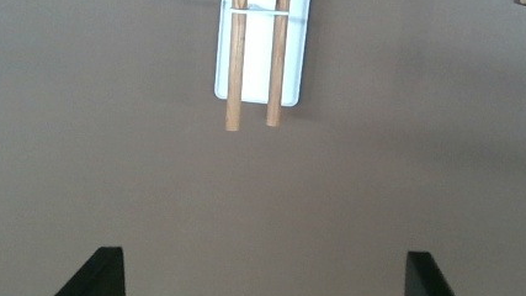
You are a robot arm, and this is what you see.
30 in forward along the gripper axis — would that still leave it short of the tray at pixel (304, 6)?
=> no
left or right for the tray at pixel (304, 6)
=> right
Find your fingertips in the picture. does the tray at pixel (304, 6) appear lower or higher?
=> higher
